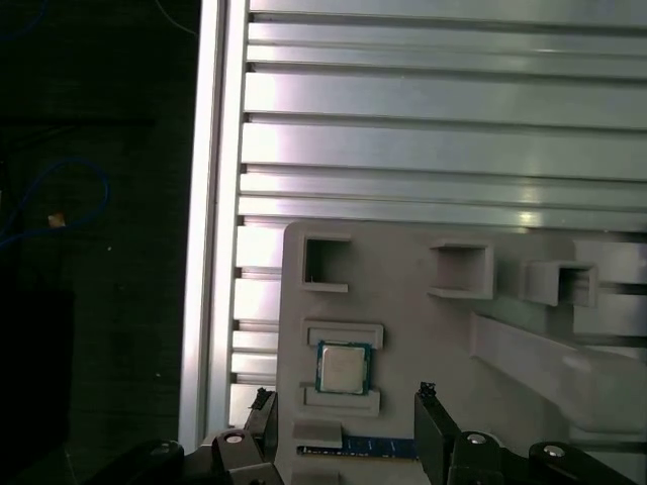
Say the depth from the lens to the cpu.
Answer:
roughly 28.2 cm
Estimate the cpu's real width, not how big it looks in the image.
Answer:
roughly 3.8 cm
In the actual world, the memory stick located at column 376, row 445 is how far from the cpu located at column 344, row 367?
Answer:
roughly 6.0 cm
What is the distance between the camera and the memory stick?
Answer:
roughly 28.2 cm
